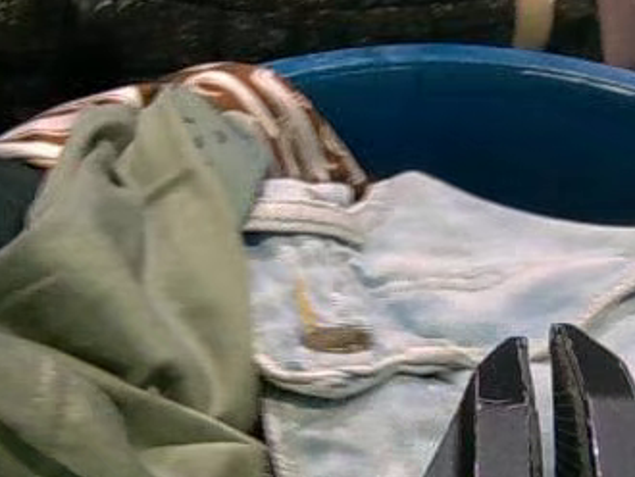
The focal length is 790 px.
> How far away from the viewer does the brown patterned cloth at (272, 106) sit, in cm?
27.0 centimeters
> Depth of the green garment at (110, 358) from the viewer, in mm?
168 millimeters
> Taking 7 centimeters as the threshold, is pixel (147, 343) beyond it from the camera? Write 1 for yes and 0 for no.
1
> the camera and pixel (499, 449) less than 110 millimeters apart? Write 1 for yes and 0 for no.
1
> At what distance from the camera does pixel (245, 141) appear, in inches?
9.3 inches
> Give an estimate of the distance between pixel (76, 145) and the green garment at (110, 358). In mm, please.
65 millimeters
